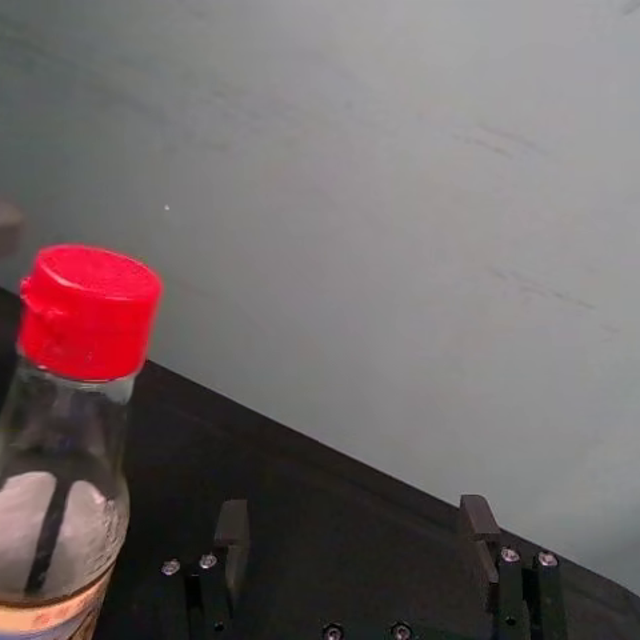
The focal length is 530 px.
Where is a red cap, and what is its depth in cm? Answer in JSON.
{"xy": [88, 296], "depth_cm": 11.4}
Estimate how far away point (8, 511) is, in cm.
14.3
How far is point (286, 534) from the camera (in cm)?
31.2
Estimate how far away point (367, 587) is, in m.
0.302
